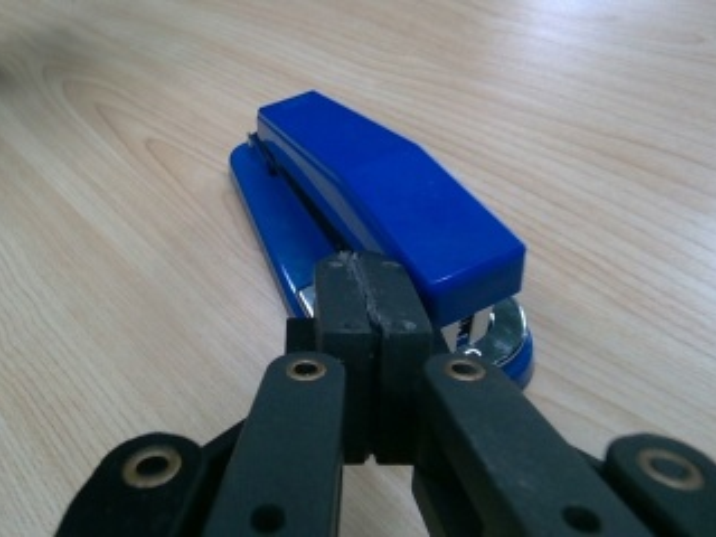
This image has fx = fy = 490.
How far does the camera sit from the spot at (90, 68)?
Maybe 10.6 in.
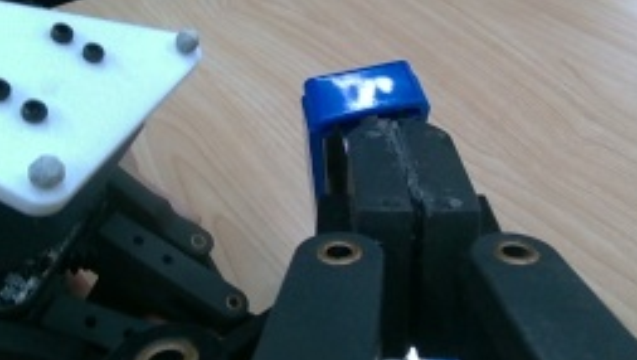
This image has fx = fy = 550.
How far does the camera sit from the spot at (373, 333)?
Maybe 2.3 in.
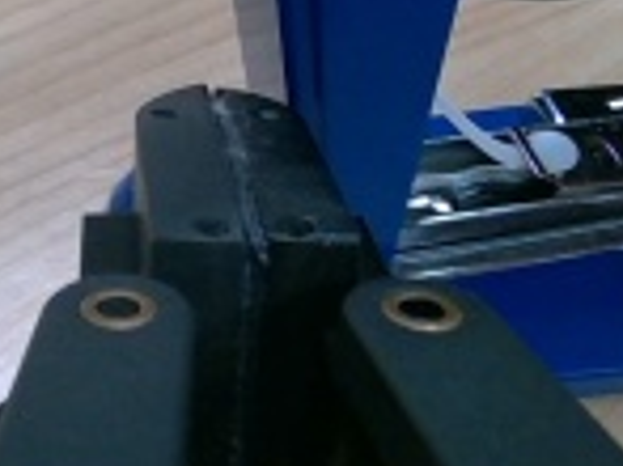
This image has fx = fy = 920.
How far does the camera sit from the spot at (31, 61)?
Maybe 6.6 in.
